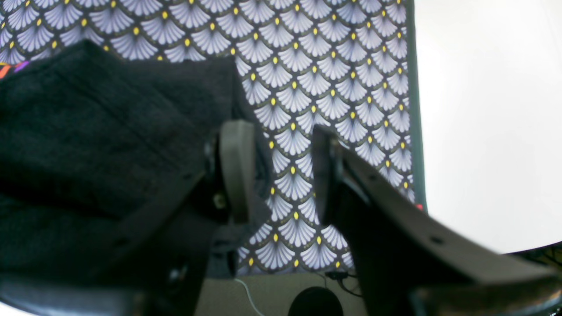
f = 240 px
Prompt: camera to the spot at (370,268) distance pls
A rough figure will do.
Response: approximately 75mm

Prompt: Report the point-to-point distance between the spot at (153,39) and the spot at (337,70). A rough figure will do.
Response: approximately 164mm

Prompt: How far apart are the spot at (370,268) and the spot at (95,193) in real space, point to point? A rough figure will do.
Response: approximately 164mm

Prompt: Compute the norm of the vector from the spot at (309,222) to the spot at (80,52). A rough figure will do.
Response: approximately 202mm

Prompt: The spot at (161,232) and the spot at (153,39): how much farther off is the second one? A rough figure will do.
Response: approximately 135mm

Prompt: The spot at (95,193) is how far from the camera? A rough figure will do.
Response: approximately 151mm

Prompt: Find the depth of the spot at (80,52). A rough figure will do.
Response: approximately 148mm

